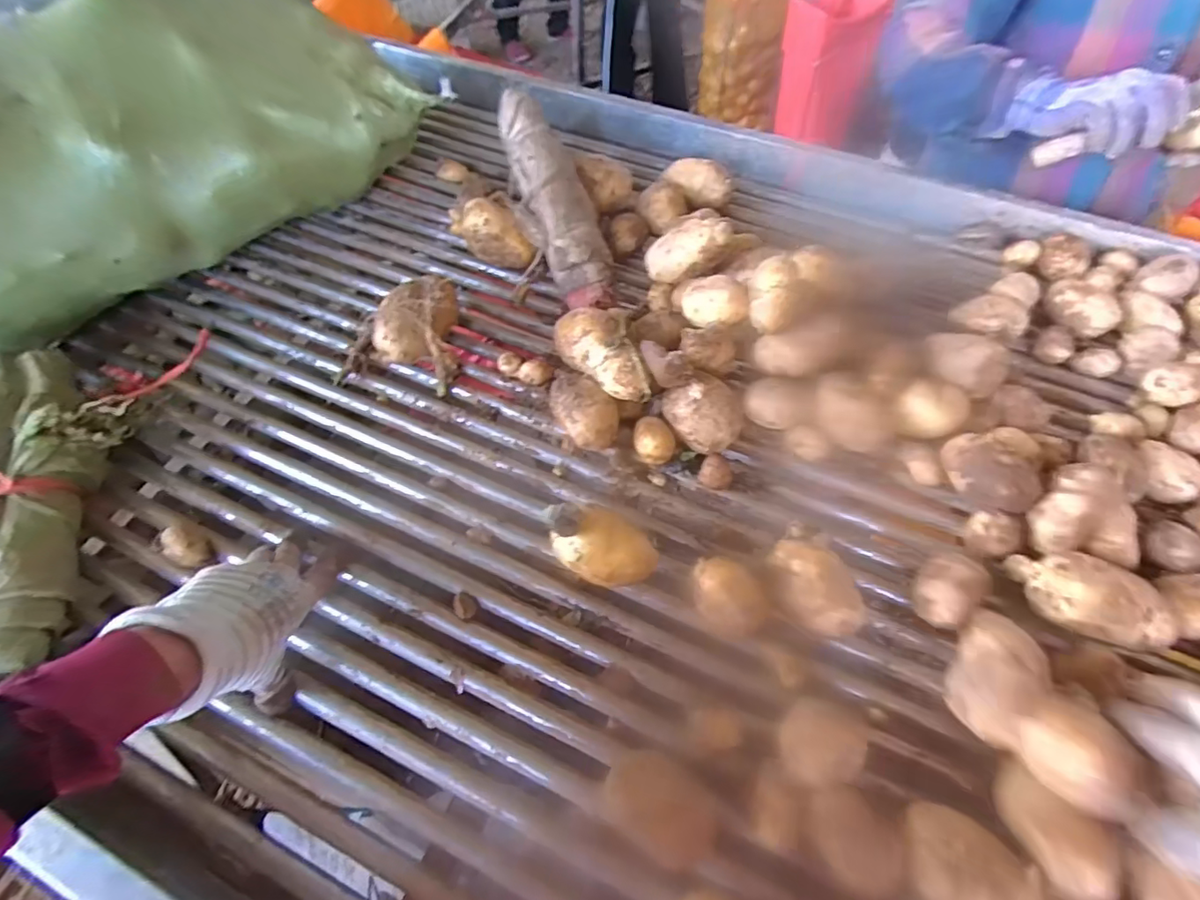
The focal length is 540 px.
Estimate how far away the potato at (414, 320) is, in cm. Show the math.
Edges: (414, 278), (414, 364)
Real span: about 9.4 cm
Span in pixels = 364 - 278 = 86 px
Depth = focal length * real span / span in pixels = 540 * 9.4 / 86 = 59.0 cm
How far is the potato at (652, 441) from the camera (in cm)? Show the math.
Edges: (655, 416), (655, 466)
Real span: about 4.9 cm
Span in pixels = 466 - 416 = 50 px
Depth = focal length * real span / span in pixels = 540 * 4.9 / 50 = 52.9 cm
